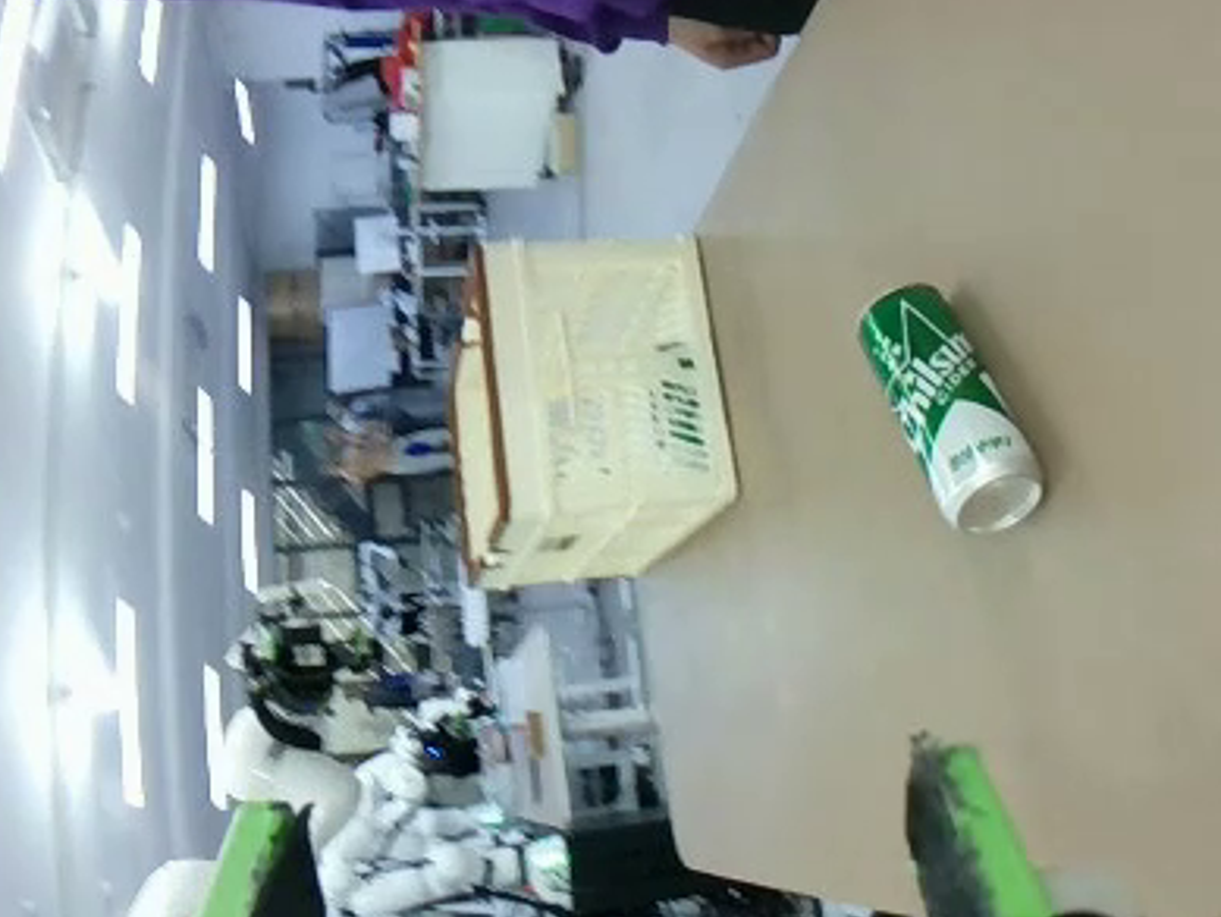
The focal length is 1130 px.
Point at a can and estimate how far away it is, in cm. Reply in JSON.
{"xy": [984, 472], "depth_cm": 50.6}
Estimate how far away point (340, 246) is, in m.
5.24
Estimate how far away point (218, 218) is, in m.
5.11
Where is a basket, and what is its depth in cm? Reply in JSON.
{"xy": [585, 387], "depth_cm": 95.4}
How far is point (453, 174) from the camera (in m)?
4.78
